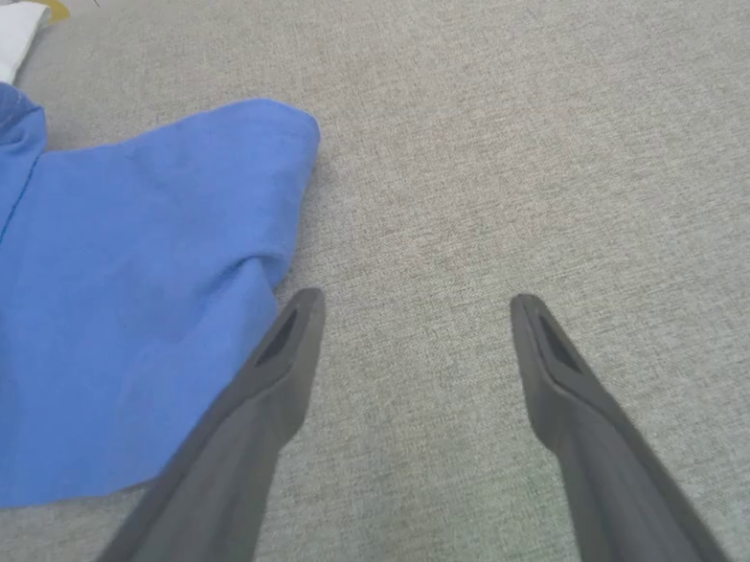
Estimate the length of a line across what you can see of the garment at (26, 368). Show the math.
Physical span ≈ 13.0 cm
Edges: (9, 506), (53, 153)
Span in pixels = √((53 − 9)² + (506 − 153)²) = 356 px
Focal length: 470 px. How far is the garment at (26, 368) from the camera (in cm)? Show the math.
Distance from the camera = focal length × physical span / span in pixels = 470 × 13.0 / 356 = 17.2 cm
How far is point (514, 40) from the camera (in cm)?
21.4
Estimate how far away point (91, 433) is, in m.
0.144
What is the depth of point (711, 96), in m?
0.190
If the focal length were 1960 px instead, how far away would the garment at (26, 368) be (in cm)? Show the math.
Distance from the camera = focal length × physical span / span in pixels = 1960 × 13.0 / 356 = 71.6 cm
